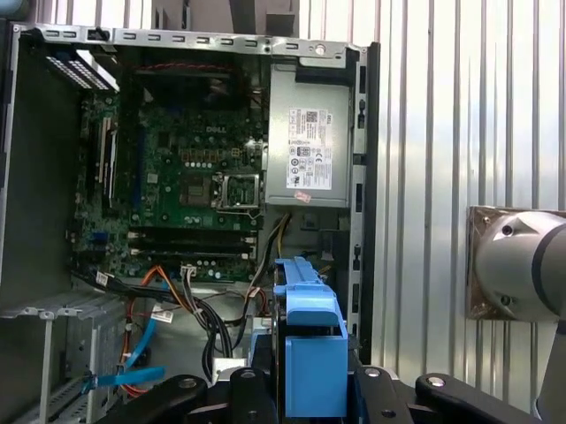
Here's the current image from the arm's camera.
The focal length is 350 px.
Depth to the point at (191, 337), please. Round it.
18 in
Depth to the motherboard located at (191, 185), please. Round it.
18 in
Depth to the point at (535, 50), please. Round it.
20 in
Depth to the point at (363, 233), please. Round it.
13 in
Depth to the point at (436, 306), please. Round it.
19 in
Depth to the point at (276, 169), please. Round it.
13 in
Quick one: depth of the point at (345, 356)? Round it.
5 in
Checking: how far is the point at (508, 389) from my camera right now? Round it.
20 in
